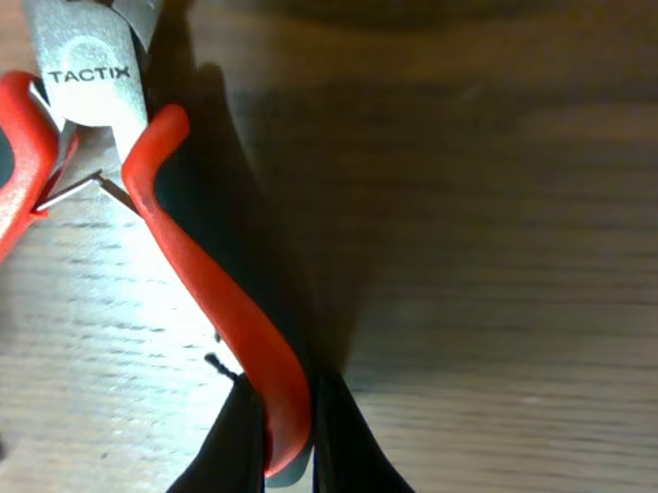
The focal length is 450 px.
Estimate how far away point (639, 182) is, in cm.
6.8
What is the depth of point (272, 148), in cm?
7.1
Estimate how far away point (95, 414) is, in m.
0.109
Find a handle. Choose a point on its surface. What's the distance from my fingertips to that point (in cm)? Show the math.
Where the fingertips would meet: at (281, 407), depth ≈ 9.5 cm
Handle: at (239, 301), depth ≈ 7.3 cm
Ahead = object depth - fingertip depth = 7.3 - 9.5 = -2.2 cm
Right of the fingertips ≈ -0.7 cm
Down from the fingertips ≈ -2.5 cm
Total distance = sqrt(ahead^2 + right^2 + down^2) = sqrt((-2.2)^2 + (-0.7)^2 + (-2.5)^2) = 3.4 cm
